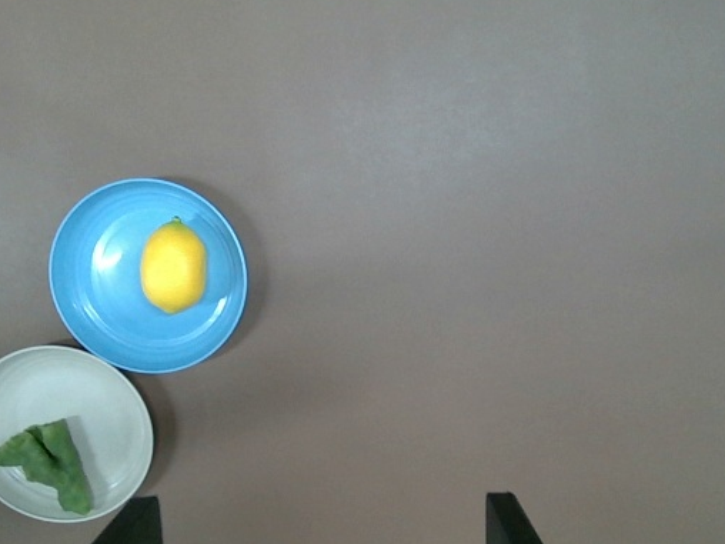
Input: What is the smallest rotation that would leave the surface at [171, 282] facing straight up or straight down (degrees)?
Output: 9
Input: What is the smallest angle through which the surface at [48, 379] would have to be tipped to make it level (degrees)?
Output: 5
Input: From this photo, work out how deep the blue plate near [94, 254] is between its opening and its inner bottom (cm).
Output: 1.8
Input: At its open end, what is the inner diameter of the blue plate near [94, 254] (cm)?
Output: 18.6
